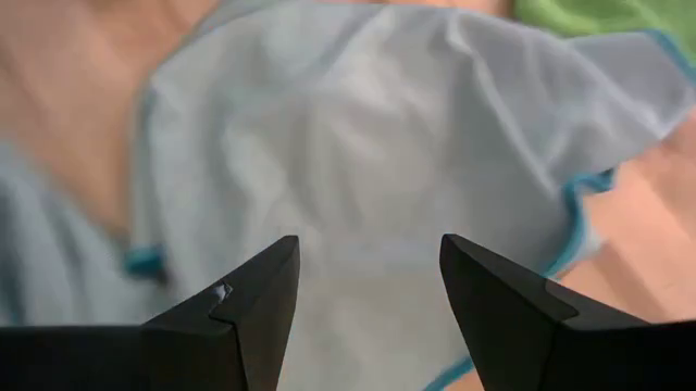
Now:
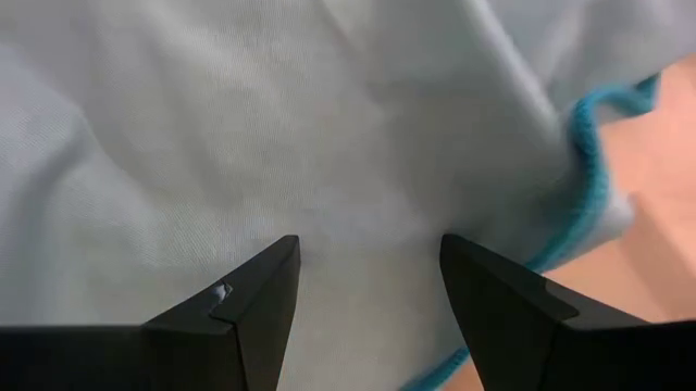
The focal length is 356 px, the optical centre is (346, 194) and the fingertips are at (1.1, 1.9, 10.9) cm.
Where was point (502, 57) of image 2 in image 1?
[520, 150]
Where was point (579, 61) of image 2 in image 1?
[569, 157]
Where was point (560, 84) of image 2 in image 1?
[558, 171]
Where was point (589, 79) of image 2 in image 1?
[575, 169]
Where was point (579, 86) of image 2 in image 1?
[569, 172]
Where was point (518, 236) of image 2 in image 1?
[525, 260]
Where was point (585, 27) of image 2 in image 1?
[571, 139]
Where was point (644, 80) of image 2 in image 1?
[605, 171]
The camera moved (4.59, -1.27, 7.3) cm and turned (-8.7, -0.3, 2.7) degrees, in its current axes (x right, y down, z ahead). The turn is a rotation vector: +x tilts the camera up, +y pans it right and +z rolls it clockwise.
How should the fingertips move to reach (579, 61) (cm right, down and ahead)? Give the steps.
Same point in image 1: (569, 157)
Lens distortion: small
With the camera's turn undone = (569, 157) rotated by (8.7, 0.3, -2.7) degrees = (575, 90)
Shift in y = 90 - 61 = 29 px
Pixels from centre = 90 - 194 = -104 px
Depth = (focal length * move down - pixels from centre * move ahead) / shift = (356 * (-1.27) - (-104) * 7.3) / 29 = (-452.12 - (-759.2)) / 29 = 307.08 / 29 = 10.6 cm
Right of the camera = (x - centre x) * depth / focal length = (579 - 346) * 10.6 / 356 = 6.9 cm
Down from the camera = (y - centre y) * depth / focal length = (61 - 194) * 10.6 / 356 = -4.0 cm
Offset = (right, down, depth) - fingertips = (6.9, -4.0, 10.6) - (1.1, 1.9, 10.9) = (5.8, -5.9, -0.3) cm
Is that point where the fingertips would close? no
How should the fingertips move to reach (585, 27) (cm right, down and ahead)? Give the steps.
Same point in image 1: (571, 139)
Lens distortion: small
With the camera's turn undone = (571, 139) rotated by (8.7, 0.3, -2.7) degrees = (578, 70)
Shift in y = 70 - 27 = 43 px
Pixels from centre = 70 - 194 = -124 px
Depth = (focal length * move down - pixels from centre * move ahead) / shift = (356 * (-1.27) - (-124) * 7.3) / 43 = (-452.12 - (-905.2)) / 43 = 453.08 / 43 = 10.5 cm
Right of the camera ≈ 7.2 cm
Down from the camera ≈ -5.0 cm
Offset = (right, down, depth) - fingertips = (7.2, -5.0, 10.5) - (1.1, 1.9, 10.9) = (6.1, -6.9, -0.4) cm
Is that point where the fingertips would close? no
